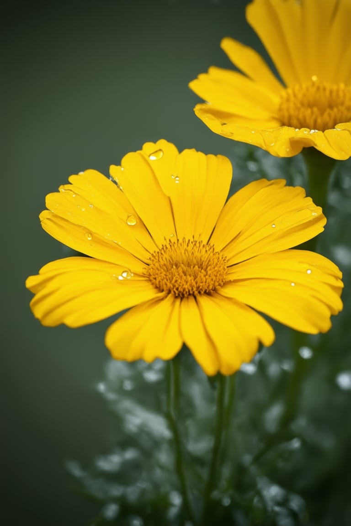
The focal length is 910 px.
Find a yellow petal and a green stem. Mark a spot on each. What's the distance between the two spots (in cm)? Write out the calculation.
Yellow petal: pixel (84, 291), depth: about 14.9 cm
Green stem: pixel (219, 438), depth: about 16.9 cm
Gap across the image: about 3.6 cm
Depth gap = 16.9 - 14.9 = 2.0 cm
Total distance = sqrt(gap across the image^2 + depth gap^2) = sqrt(3.6^2 + 2.0^2) = 4.1 cm
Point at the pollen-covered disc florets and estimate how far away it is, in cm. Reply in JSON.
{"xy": [187, 268], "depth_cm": 16.4}
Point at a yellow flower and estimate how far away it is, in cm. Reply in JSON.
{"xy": [184, 260], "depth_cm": 16.6}
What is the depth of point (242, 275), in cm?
16.0
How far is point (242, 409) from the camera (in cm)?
20.7
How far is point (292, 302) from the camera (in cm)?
14.6
